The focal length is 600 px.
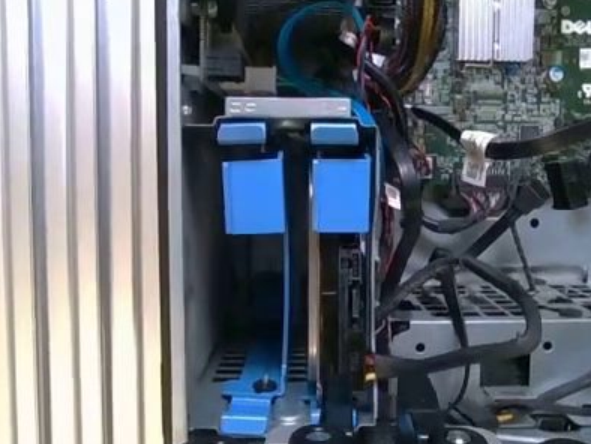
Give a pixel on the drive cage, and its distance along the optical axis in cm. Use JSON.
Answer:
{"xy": [236, 368], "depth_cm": 27.6}

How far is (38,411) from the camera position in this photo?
374mm

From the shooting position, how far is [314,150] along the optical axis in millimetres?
216

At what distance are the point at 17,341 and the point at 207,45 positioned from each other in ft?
0.801

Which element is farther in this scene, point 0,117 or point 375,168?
point 0,117

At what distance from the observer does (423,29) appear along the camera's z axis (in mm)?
266

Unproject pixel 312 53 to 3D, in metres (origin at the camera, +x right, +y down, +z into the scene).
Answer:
(0.009, -0.082, 0.287)

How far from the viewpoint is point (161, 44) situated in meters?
0.195

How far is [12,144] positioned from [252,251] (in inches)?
6.15

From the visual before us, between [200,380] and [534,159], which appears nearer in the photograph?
[200,380]

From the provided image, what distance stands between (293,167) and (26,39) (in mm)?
223

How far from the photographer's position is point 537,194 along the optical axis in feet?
1.038

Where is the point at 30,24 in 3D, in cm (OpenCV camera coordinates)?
(-15.6, -11.7, 35.6)

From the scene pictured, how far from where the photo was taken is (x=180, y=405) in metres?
0.206

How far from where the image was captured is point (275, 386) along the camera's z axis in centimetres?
24.8

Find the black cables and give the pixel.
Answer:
(404, 227)

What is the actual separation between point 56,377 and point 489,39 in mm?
328

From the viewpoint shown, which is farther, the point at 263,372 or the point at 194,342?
the point at 263,372

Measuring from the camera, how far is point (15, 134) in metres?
0.360
